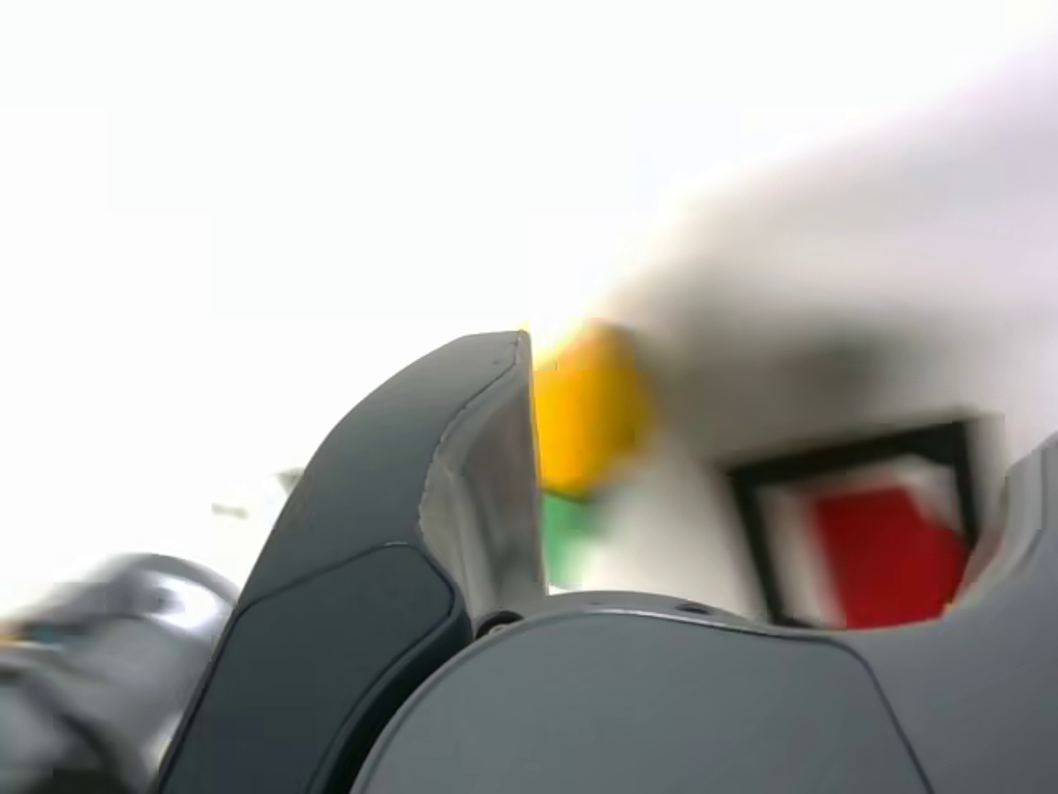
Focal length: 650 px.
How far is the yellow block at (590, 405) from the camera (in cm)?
27.2
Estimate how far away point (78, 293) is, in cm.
28.8
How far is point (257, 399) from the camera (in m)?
0.29
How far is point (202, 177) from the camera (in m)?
0.25
